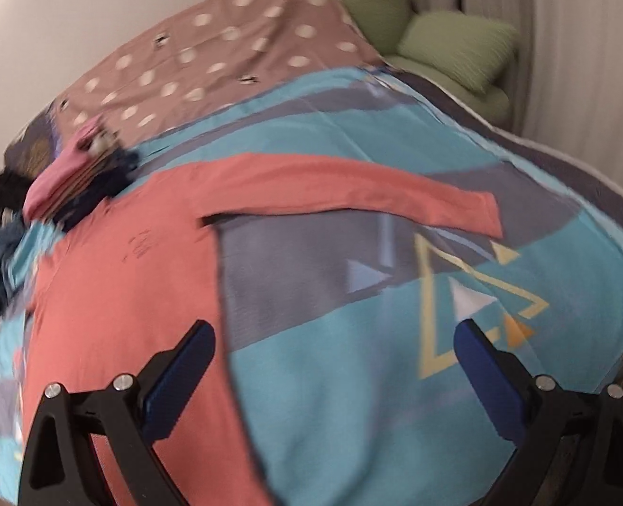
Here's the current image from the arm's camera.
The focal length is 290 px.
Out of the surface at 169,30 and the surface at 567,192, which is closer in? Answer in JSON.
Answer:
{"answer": "surface at 567,192"}
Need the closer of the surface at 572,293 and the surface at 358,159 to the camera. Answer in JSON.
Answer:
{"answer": "surface at 572,293"}
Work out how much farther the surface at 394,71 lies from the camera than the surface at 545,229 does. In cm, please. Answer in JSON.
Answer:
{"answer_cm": 47.8}
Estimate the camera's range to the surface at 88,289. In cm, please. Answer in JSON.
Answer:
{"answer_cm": 31.4}
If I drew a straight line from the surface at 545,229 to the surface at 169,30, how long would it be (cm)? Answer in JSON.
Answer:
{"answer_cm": 145.5}
